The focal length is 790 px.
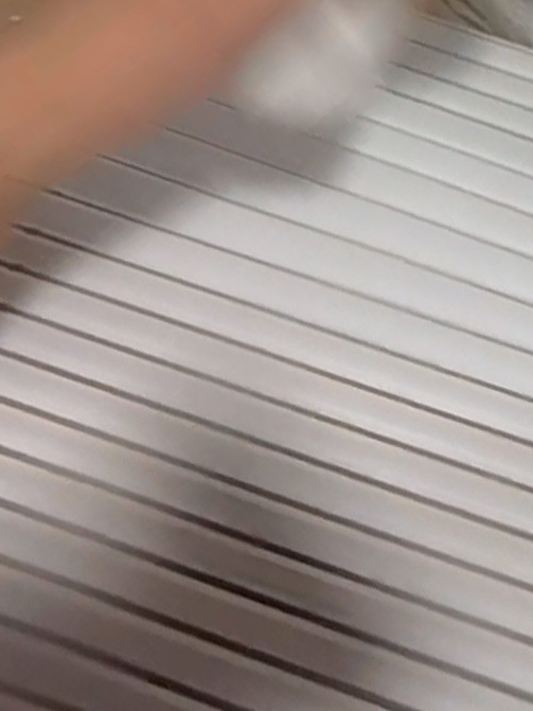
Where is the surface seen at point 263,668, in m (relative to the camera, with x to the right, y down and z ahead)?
(0.000, 0.125, 0.333)

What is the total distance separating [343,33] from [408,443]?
0.182m

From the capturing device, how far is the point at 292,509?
1.156 ft

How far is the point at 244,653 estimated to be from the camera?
33.6 cm

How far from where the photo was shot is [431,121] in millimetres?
396

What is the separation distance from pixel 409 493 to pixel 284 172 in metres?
0.171

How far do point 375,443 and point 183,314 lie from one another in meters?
0.111

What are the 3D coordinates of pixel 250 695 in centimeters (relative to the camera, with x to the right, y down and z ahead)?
(-0.5, 13.4, 33.1)

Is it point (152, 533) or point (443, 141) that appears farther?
point (443, 141)

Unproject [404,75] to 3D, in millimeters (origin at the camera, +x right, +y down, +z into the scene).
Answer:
(71, -146, 391)

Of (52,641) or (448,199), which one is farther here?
(448,199)

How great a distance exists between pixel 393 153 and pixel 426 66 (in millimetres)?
50

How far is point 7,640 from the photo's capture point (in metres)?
0.351

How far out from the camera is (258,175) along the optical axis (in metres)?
0.397

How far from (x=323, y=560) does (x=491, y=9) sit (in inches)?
12.57

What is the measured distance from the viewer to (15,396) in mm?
380

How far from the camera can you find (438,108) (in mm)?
396

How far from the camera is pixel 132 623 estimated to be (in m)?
0.348

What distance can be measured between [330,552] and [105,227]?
0.614 feet

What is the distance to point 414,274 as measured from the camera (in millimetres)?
391
